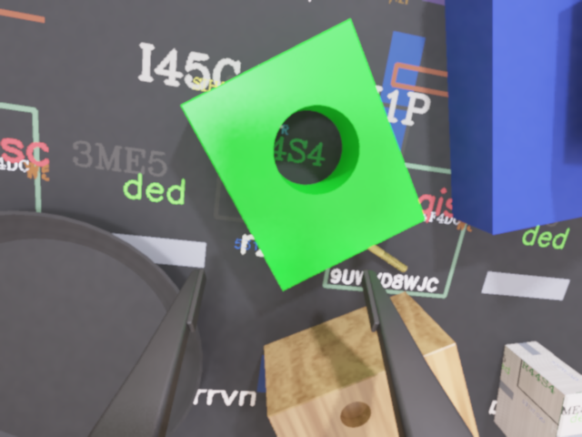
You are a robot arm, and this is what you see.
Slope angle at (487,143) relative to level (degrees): 90
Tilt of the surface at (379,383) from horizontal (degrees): 0
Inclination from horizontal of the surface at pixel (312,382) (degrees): 90
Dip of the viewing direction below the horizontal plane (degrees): 74
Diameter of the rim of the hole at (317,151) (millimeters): 34
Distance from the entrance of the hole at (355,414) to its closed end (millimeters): 5
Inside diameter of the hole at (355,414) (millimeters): 13
